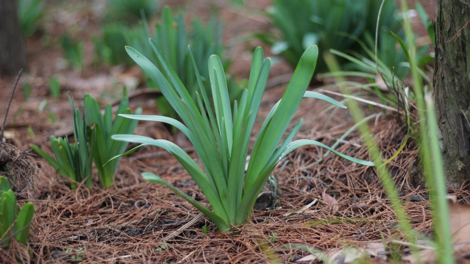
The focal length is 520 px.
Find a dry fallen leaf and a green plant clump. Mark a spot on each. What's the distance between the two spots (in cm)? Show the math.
Dry fallen leaf: pixel (300, 208), depth ~ 81.9 cm
Green plant clump: pixel (228, 132), depth ~ 75.7 cm
Gap in the image plane ~ 16.4 cm
Depth gap = 81.9 - 75.7 = 6.2 cm
Total distance = sqrt(gap in the image plane**2 + depth gap**2) = sqrt(16.4**2 + 6.2**2) = 17.5 cm
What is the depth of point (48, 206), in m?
0.866
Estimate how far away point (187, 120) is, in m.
0.722
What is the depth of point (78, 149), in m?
0.897
